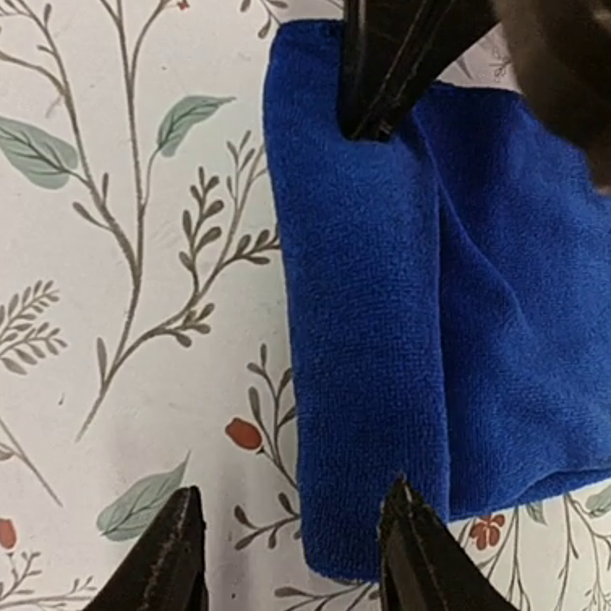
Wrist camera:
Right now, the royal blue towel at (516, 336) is 0.093 m from the gripper tips.
